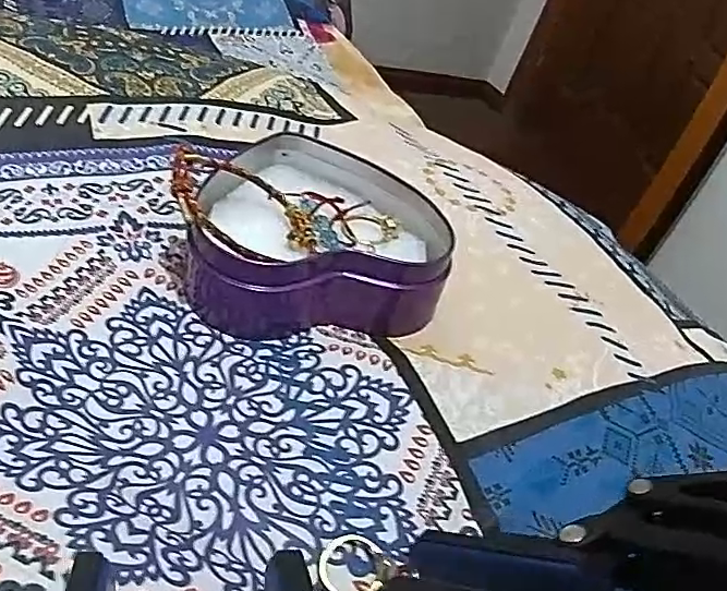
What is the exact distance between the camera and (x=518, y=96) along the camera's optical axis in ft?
7.286

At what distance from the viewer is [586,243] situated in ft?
1.166

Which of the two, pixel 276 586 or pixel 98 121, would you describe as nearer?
pixel 276 586

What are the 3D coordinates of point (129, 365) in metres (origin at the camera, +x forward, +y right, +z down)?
(0.207, -0.076, 0.022)

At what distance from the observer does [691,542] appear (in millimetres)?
152

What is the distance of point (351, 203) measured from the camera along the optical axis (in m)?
0.285

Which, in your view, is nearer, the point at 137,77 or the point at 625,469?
the point at 625,469

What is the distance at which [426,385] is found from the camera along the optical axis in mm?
236

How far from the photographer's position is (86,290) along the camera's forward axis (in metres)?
0.229

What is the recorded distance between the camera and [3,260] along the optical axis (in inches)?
8.72

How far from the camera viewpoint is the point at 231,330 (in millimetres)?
235

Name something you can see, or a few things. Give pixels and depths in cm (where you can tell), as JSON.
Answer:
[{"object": "gold ring", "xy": [350, 562]}, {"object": "purple heart-shaped tin", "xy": [317, 252]}, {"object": "bedspread", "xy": [191, 444], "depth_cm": 19.0}]

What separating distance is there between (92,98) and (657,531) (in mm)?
302

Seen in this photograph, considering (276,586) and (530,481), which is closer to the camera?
(276,586)

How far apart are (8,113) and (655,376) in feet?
1.032

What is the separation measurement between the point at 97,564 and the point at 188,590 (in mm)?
45

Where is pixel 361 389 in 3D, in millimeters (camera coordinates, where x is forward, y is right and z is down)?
(228, -1, 32)

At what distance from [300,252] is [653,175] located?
1785mm
